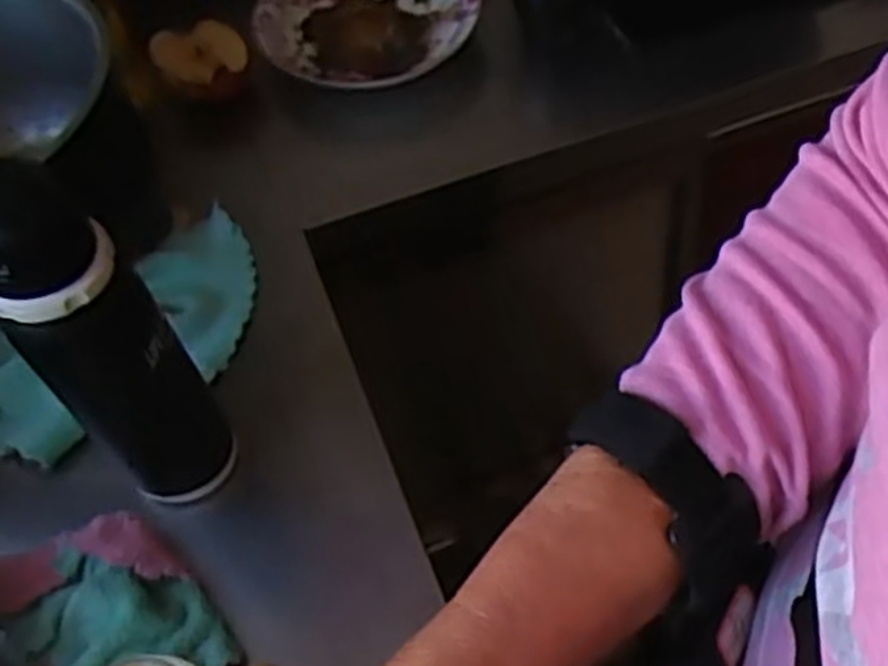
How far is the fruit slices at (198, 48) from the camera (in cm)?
79.8
